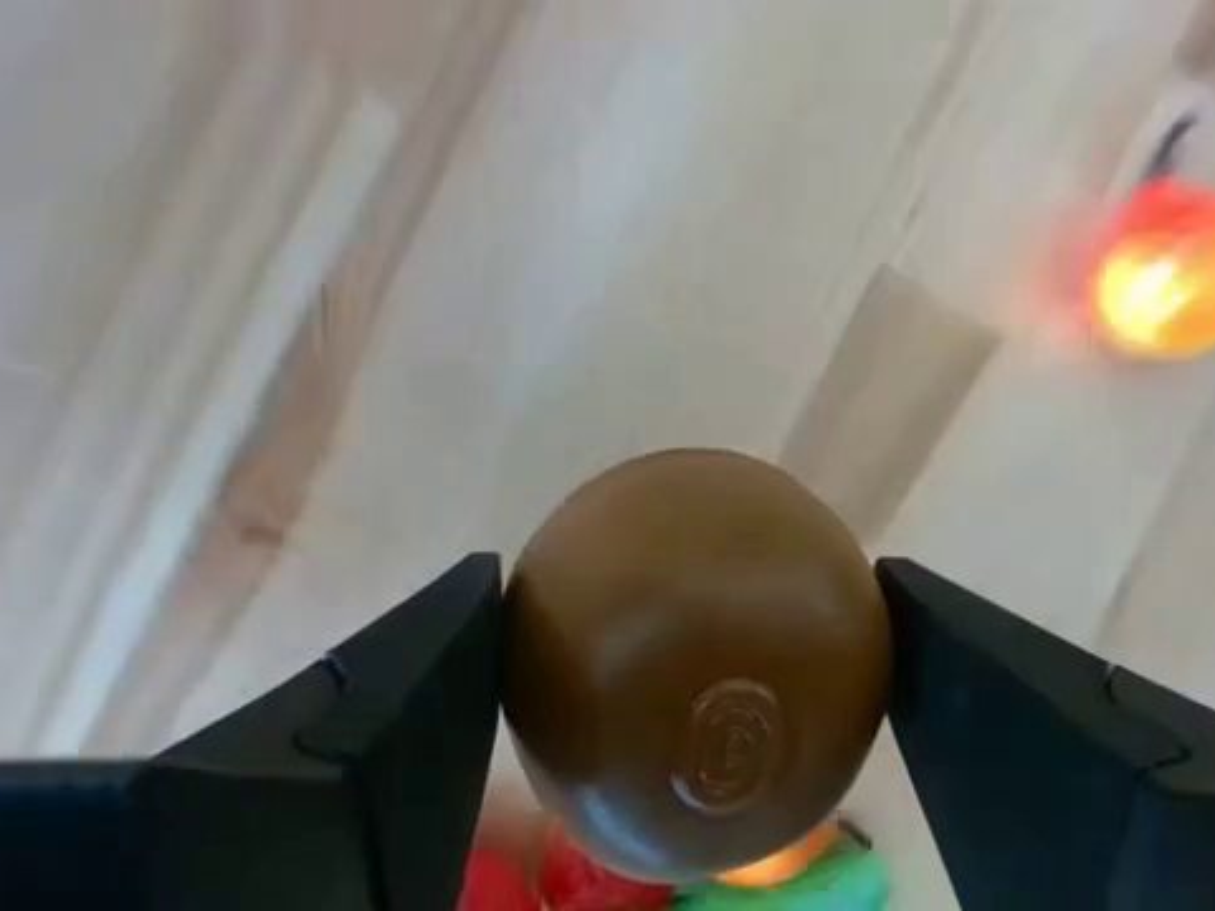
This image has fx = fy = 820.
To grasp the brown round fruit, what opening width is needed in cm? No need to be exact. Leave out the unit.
4

